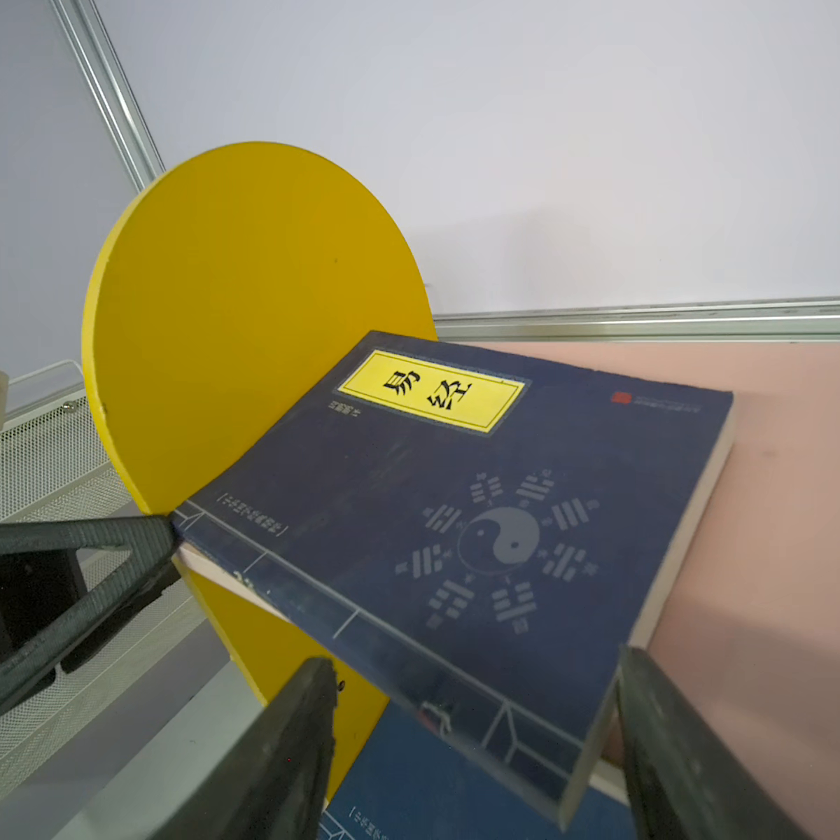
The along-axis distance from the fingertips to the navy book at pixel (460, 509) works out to 6.0 centimeters.
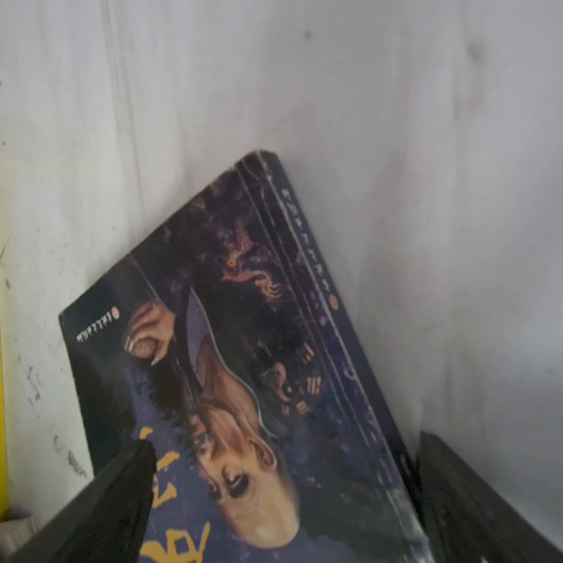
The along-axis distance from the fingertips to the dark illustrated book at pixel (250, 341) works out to 2.4 centimeters.
